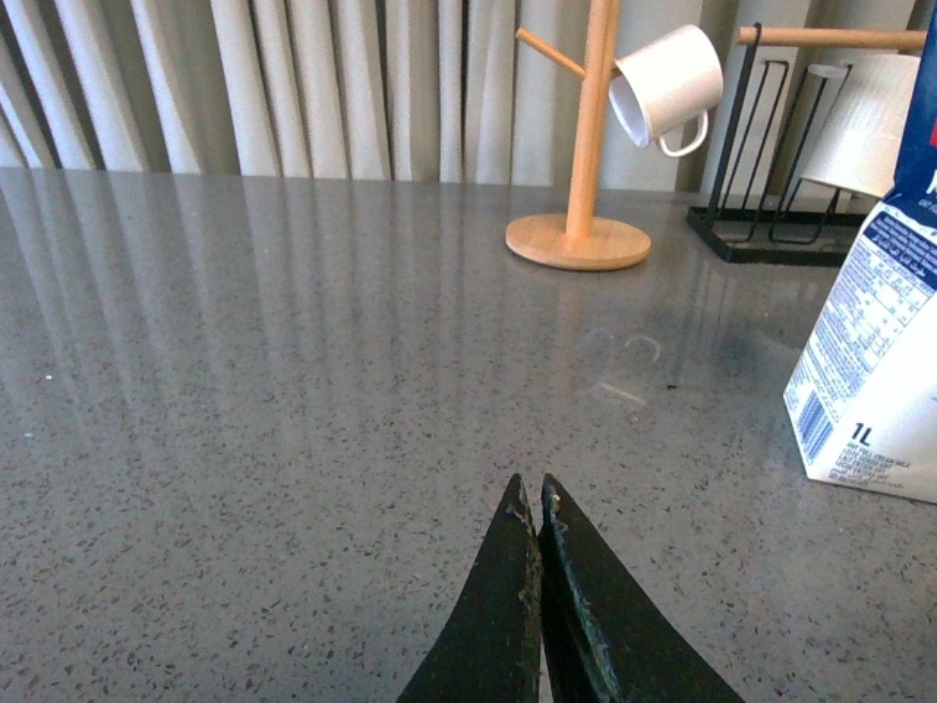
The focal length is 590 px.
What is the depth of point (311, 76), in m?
0.66
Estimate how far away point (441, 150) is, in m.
0.72
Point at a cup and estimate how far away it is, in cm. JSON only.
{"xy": [668, 84], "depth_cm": 43.5}
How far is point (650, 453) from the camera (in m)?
0.27
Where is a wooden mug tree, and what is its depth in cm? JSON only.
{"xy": [577, 240], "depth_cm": 50.4}
